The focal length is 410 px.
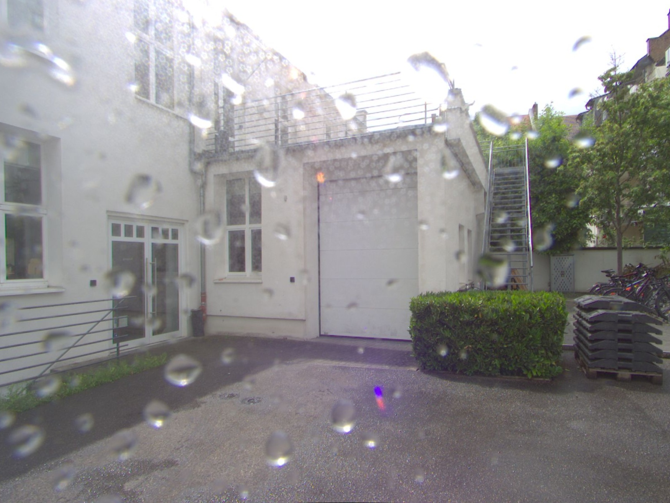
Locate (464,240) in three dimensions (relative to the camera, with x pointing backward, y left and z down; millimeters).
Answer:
(-10178, -3219, -258)

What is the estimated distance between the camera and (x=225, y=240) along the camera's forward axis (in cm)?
1003

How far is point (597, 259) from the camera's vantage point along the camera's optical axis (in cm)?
1616

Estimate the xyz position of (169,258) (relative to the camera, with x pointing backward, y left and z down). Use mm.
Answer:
(-9949, 3970, 157)

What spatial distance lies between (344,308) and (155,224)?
4.41 meters

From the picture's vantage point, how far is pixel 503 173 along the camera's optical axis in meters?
14.6

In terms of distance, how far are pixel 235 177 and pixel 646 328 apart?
8.41 m

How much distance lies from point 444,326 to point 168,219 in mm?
6384

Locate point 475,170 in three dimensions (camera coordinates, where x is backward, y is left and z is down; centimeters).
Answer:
(-1017, -349, -193)

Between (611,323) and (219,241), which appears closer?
(611,323)

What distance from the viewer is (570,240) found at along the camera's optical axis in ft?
53.1

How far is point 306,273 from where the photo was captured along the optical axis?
880 centimetres

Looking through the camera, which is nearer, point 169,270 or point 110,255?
point 110,255

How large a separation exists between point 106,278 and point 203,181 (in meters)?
3.21

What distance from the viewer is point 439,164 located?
24.8ft

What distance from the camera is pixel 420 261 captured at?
8.35 m

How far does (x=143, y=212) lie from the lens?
841cm

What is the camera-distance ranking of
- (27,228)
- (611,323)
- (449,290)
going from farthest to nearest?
(27,228) > (449,290) > (611,323)

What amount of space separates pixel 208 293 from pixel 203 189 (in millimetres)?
2336

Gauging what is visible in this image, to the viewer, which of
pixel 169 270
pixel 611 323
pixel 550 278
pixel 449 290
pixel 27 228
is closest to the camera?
pixel 611 323

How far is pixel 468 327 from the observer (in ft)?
17.7

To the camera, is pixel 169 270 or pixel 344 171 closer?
pixel 344 171

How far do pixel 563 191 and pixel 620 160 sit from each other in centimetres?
404
